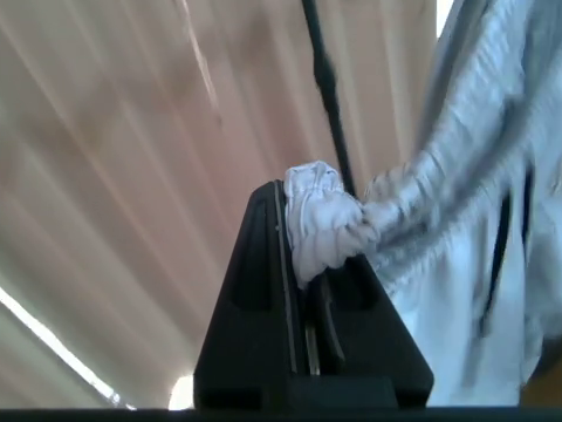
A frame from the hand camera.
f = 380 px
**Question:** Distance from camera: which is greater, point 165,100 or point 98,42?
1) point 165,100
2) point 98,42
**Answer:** 1

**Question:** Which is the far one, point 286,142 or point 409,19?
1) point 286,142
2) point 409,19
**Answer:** 2

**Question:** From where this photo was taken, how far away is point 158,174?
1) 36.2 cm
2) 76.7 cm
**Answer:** 2

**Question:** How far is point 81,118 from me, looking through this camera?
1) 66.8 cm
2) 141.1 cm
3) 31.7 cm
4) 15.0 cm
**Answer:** 1

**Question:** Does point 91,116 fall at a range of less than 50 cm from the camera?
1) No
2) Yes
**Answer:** 1

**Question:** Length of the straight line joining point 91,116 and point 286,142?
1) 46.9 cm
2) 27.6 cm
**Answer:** 1

